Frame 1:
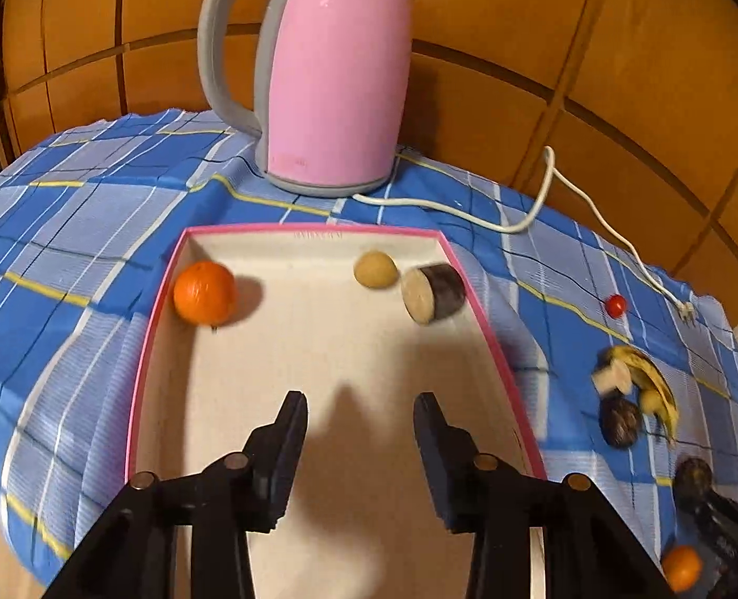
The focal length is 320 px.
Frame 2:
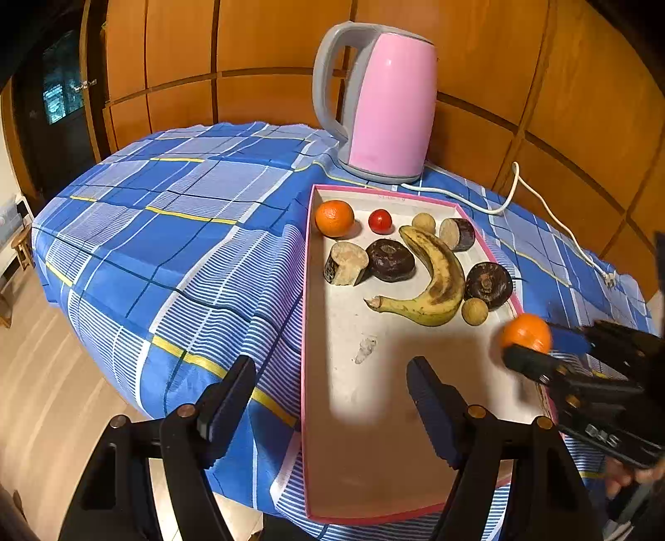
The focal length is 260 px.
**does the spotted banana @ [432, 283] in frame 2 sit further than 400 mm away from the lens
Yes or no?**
No

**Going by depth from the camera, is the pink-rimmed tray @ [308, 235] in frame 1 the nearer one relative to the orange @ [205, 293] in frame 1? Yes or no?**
No

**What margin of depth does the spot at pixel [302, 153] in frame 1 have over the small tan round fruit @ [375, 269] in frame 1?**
Around 51 mm

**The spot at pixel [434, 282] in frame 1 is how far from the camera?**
Around 189 mm

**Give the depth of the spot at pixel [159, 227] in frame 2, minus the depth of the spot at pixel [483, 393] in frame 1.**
77 mm

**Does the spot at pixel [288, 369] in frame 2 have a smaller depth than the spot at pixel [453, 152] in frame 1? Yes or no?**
Yes

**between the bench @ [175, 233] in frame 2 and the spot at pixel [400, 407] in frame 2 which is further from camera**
The bench @ [175, 233] in frame 2

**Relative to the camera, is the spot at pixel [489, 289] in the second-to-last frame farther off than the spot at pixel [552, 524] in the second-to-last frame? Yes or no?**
Yes

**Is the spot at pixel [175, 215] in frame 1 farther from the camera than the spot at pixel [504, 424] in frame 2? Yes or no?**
Yes

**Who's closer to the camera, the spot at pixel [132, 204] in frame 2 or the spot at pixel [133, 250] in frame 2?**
The spot at pixel [133, 250] in frame 2

